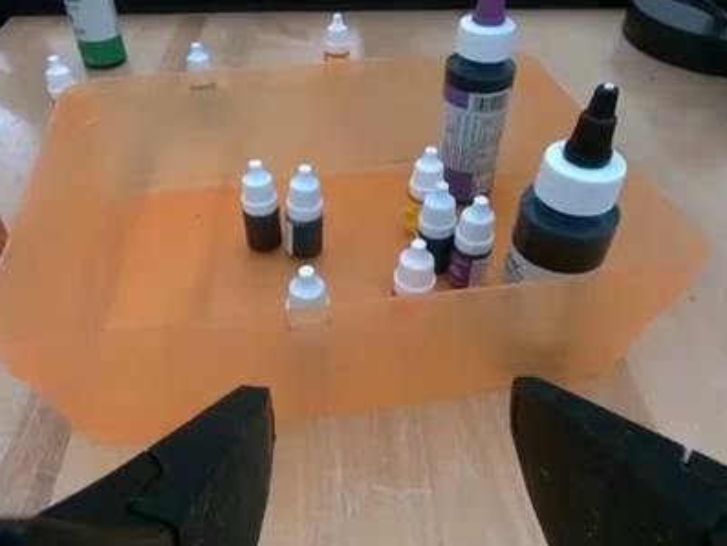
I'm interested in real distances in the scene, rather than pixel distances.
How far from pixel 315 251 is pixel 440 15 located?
0.357m

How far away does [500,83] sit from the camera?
0.286 m

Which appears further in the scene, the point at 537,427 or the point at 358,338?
the point at 358,338

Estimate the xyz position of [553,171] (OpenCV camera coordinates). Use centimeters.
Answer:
(6.2, -3.3, 19.8)

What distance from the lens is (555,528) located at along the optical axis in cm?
8.9

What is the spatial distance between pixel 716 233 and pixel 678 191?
0.039 m

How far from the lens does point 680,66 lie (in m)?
0.482

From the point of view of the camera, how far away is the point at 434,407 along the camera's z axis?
0.241 m

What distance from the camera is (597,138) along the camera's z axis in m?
0.191

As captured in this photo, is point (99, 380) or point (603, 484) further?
point (99, 380)

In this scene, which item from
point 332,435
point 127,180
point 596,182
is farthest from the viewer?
point 127,180

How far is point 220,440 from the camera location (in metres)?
0.075

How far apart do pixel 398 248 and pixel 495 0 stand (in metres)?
0.123

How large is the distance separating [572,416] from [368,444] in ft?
0.493

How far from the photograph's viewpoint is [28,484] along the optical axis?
0.209 meters

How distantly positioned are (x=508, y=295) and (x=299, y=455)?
0.098m

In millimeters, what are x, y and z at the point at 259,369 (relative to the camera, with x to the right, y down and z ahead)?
(-37, 34, 206)

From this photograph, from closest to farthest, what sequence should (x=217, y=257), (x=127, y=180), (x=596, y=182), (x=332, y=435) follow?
(x=596, y=182) < (x=332, y=435) < (x=217, y=257) < (x=127, y=180)

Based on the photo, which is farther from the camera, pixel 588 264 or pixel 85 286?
pixel 85 286

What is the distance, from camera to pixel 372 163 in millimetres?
361

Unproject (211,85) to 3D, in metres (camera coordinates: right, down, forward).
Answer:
(-0.080, -0.098, 0.311)

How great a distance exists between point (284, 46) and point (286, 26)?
0.139 feet

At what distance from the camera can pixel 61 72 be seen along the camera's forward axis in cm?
37.2
